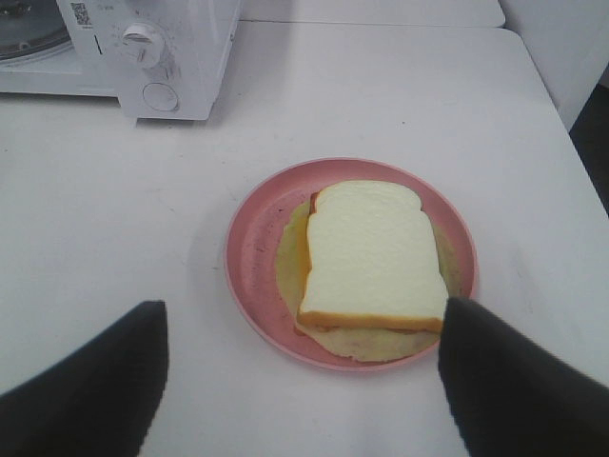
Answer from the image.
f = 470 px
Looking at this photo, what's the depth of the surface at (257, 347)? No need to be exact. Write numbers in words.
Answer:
thirty-seven centimetres
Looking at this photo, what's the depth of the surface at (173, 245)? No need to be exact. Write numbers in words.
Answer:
forty-three centimetres
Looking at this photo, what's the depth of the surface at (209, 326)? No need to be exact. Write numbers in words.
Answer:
thirty-eight centimetres
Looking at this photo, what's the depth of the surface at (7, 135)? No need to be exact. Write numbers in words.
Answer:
fifty-three centimetres
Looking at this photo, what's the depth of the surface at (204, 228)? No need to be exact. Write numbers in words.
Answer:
forty-four centimetres
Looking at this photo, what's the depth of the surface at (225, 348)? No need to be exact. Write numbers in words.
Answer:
thirty-seven centimetres
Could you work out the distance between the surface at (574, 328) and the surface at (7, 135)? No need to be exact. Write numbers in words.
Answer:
fifty-nine centimetres
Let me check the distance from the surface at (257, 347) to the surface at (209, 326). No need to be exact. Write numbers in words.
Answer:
four centimetres
